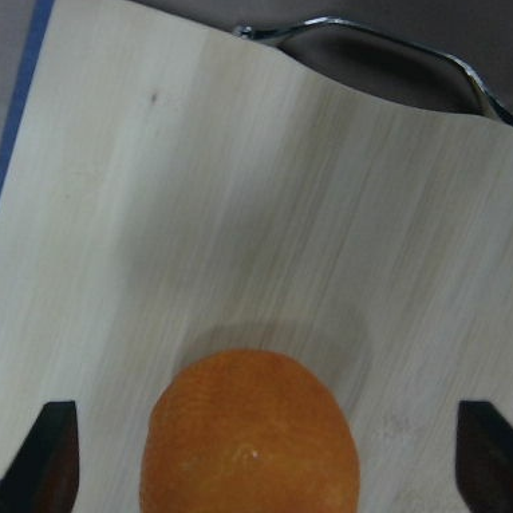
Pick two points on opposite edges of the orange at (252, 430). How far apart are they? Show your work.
Actual size ≈ 6.6 cm
Endpoints: (149, 430), (350, 430)
Apparent size = 350 - 149 = 201 px
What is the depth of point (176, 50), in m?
0.222
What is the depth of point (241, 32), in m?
0.230
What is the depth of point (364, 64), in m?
0.236
